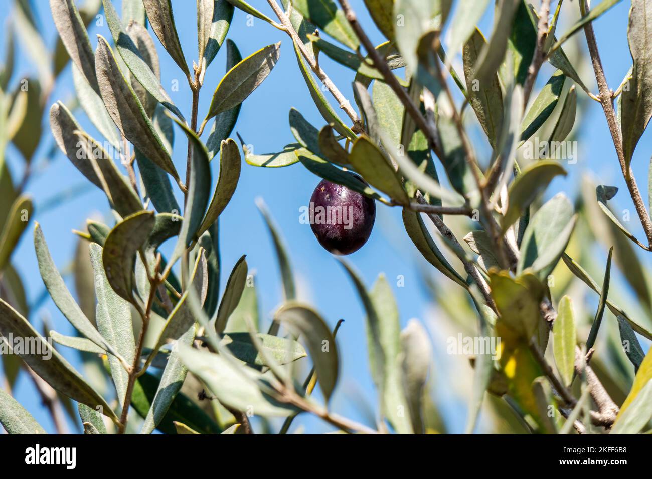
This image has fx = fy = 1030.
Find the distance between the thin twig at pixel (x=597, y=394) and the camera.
23.9 centimetres.
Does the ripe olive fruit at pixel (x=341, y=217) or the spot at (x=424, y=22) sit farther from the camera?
The ripe olive fruit at pixel (x=341, y=217).
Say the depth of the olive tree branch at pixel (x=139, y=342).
24.5 centimetres.
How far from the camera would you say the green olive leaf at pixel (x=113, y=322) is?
26.8 centimetres.
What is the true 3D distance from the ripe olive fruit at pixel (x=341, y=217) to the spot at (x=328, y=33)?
9.2 centimetres.
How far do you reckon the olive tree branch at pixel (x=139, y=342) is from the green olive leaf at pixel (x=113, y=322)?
2.6 centimetres.
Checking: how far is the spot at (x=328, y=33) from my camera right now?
22.3 centimetres.
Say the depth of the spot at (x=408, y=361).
20.1 centimetres.
